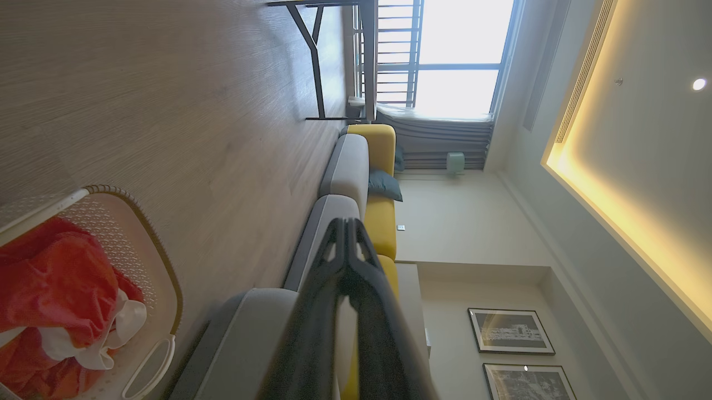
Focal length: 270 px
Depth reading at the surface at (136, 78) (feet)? 1.8
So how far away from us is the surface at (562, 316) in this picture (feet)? 7.2
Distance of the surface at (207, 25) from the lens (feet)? 2.5
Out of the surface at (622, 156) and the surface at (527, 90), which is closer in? surface at (622, 156)
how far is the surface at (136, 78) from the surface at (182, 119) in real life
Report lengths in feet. 0.5
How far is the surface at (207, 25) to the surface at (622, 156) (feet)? 9.1
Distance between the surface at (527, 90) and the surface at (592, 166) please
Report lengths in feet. 4.4
